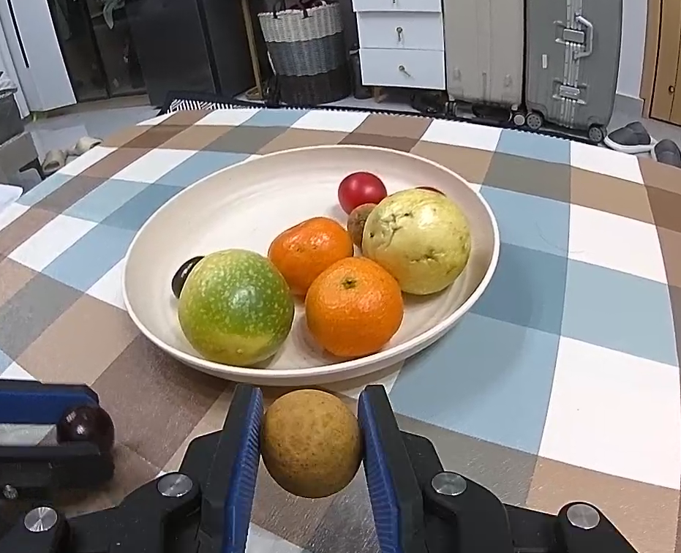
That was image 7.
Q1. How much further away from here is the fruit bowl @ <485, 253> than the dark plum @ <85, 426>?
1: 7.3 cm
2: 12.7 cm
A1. 1: 7.3 cm

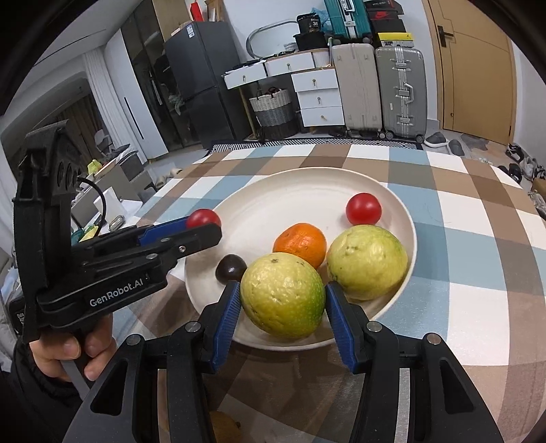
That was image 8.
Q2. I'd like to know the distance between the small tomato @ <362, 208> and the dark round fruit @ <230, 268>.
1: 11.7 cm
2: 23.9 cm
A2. 1: 11.7 cm

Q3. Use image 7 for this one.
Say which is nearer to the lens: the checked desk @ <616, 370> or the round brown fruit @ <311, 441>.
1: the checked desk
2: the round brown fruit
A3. 2: the round brown fruit

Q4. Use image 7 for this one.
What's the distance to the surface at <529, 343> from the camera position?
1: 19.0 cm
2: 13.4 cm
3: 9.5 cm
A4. 1: 19.0 cm

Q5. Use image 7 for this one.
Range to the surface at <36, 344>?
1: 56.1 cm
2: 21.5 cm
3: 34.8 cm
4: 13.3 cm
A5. 2: 21.5 cm

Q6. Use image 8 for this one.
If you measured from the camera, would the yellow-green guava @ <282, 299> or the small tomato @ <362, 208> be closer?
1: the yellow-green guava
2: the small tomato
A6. 1: the yellow-green guava

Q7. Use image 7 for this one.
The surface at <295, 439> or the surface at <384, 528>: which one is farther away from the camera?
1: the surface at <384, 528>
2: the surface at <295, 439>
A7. 2: the surface at <295, 439>

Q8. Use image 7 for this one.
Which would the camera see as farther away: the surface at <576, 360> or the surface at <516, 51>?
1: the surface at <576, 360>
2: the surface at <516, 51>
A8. 2: the surface at <516, 51>

